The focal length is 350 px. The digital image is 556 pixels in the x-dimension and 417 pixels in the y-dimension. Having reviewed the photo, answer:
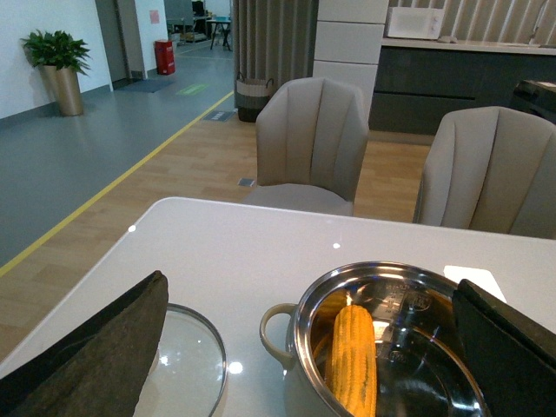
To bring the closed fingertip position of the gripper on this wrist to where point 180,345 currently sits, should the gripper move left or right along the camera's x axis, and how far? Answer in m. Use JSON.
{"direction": "left", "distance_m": 0.148}

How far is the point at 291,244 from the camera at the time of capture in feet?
2.367

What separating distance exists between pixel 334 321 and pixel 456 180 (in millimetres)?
874

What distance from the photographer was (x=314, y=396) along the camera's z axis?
1.008 ft

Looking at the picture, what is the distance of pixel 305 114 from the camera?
1451 mm

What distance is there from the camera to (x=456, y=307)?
3.93 inches

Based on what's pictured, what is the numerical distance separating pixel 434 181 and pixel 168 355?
942mm

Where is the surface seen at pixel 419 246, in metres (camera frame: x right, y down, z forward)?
(0.299, 0.069, 0.729)

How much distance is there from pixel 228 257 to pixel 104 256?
0.791 feet

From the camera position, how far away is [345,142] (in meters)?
1.411

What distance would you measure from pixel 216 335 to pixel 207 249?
232 mm

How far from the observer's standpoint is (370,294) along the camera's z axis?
1.437ft

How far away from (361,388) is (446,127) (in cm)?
93.6

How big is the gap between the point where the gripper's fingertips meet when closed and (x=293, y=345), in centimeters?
27.4

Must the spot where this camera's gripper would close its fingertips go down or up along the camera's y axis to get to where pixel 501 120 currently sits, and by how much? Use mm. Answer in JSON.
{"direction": "up", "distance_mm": 300}

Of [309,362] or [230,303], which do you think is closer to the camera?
[309,362]

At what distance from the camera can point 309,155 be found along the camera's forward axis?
153.5 centimetres

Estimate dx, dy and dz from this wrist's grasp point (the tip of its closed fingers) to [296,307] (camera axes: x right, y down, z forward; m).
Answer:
(0.013, 0.084, 0.287)

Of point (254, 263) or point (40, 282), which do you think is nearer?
point (254, 263)

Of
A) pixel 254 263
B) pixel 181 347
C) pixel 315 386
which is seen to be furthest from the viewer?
pixel 254 263

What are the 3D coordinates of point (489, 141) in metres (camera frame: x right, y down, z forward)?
(0.651, -0.222, 1.056)

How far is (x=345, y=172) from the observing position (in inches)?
57.64

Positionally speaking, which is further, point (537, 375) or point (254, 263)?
point (254, 263)

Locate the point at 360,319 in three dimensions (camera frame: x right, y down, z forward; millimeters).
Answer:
(101, 128, 418)

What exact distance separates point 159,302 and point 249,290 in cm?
51.9

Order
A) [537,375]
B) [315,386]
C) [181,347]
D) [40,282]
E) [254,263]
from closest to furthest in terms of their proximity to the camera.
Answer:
[537,375] → [315,386] → [181,347] → [254,263] → [40,282]

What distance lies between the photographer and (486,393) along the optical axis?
8.6 cm
